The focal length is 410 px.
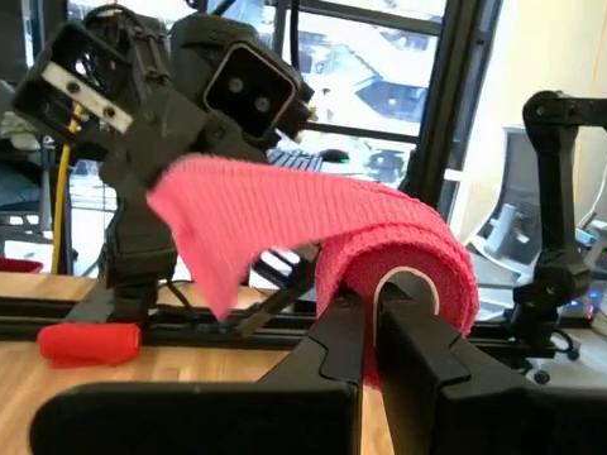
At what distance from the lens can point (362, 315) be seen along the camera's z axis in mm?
81

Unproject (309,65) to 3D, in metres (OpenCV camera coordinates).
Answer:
(0.047, -1.255, 3.159)

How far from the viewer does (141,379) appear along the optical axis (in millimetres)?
500

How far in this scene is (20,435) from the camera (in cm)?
40.8

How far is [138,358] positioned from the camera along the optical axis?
53.7cm

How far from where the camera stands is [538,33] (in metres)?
2.697

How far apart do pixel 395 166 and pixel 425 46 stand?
37.58 inches

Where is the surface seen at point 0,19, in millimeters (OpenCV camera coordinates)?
(-1945, -1339, 2706)

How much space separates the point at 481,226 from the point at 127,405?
2.294 metres

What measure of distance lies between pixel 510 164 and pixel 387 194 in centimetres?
206.2

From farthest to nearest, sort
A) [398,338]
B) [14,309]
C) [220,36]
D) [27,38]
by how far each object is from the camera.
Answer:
1. [27,38]
2. [14,309]
3. [220,36]
4. [398,338]

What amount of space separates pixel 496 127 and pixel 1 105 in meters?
2.992

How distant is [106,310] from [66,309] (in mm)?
86

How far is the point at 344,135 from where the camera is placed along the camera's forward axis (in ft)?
10.828

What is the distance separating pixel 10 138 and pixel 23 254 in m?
0.926

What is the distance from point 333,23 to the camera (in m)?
3.075

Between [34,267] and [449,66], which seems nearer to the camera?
[449,66]

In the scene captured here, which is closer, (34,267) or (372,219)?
(372,219)

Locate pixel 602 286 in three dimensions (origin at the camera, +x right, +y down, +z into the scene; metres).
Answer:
(1.710, 0.336, 2.228)

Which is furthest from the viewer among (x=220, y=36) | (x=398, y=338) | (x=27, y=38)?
(x=27, y=38)

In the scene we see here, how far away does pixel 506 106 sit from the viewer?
9.357 feet

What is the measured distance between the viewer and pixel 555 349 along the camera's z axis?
637 mm
